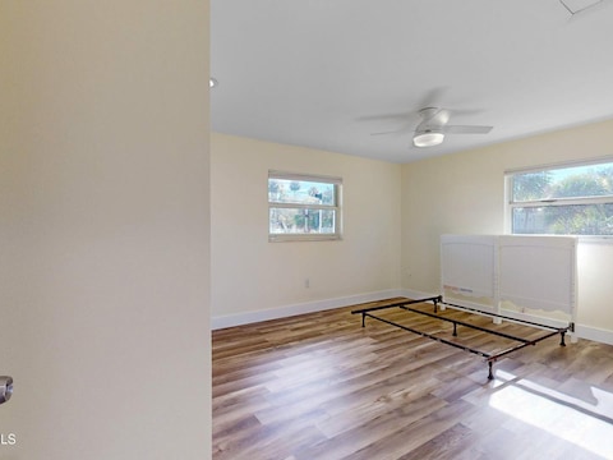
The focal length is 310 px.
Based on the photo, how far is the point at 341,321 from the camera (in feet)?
12.7

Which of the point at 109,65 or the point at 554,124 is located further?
the point at 554,124

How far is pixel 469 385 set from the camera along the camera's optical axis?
2386 millimetres

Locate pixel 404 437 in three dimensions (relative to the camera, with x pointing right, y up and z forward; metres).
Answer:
(0.53, -1.17, 1.78)

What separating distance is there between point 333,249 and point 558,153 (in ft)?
9.14

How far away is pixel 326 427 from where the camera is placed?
1.83 m

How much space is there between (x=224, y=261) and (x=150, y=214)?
9.17ft

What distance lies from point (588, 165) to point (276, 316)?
3.82m

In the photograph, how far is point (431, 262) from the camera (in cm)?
495

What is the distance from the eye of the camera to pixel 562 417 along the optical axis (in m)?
2.04

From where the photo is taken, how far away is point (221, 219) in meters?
3.53

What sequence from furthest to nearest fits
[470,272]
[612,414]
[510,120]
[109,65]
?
[470,272]
[510,120]
[612,414]
[109,65]

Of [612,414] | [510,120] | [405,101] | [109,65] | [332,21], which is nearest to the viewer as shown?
[109,65]

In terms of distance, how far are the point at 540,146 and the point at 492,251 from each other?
1.31 m

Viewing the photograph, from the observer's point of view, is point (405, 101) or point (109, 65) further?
point (405, 101)

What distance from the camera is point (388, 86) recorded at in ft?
7.95

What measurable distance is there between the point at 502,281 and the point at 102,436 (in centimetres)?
418

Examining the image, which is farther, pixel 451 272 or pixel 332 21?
pixel 451 272

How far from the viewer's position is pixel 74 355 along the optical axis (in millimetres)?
722

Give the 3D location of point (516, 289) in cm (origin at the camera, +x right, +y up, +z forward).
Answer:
(235, -67, 371)

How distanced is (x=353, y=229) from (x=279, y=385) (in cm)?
290

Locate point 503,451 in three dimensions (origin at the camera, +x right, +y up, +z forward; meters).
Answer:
(1.02, -1.16, 1.71)

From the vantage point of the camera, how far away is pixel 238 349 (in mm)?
2891
